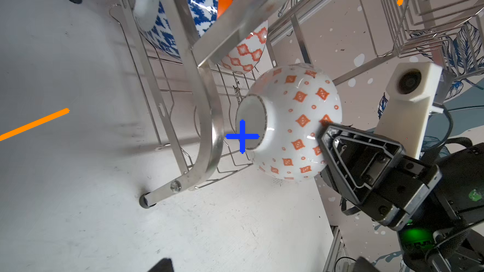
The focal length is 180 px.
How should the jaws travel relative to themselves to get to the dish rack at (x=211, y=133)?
Left by 32 millimeters, up by 47 millimeters, forward by 58 millimeters
